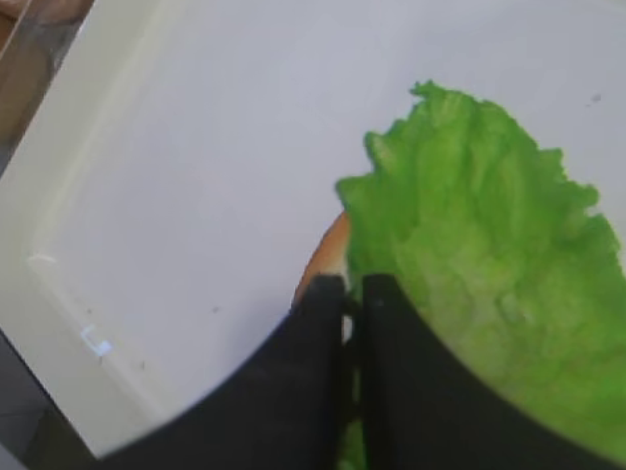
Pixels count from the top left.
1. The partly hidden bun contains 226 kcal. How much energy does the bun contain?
226 kcal
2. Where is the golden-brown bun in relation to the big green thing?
Partly under it
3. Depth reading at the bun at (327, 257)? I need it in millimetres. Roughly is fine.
215 mm
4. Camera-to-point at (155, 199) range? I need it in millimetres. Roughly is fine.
289 mm
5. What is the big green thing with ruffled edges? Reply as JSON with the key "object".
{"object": "lettuce leaf"}
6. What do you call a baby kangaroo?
A joey
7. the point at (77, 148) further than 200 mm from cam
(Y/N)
Y
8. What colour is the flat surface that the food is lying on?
White
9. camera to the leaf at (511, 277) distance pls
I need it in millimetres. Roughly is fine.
138 mm
